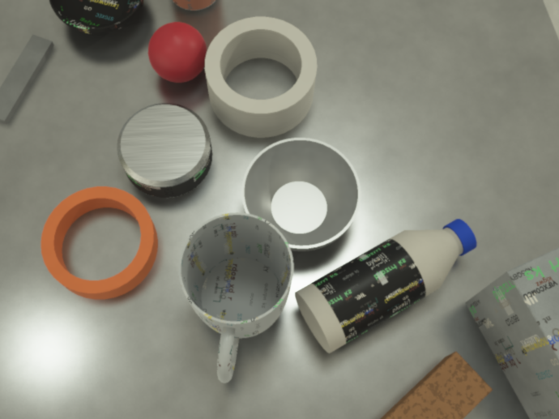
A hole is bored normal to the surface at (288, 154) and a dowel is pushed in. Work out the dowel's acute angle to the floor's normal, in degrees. 63
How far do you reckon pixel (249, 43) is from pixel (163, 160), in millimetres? 149
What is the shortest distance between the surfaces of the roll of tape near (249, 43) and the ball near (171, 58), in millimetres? 4
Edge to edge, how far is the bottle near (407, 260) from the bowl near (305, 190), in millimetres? 21
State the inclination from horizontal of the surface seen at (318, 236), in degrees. 42
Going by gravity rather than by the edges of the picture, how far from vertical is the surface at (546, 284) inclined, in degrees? 90
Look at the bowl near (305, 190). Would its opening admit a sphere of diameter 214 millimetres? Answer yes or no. no
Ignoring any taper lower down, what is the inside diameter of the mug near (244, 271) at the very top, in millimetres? 82
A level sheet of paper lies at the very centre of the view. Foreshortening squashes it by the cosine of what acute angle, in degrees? 20
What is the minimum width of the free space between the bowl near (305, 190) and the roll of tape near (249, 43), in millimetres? 27
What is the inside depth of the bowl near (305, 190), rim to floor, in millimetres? 39
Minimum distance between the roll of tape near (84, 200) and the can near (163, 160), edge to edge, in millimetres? 12
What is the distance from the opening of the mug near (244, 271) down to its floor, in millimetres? 98
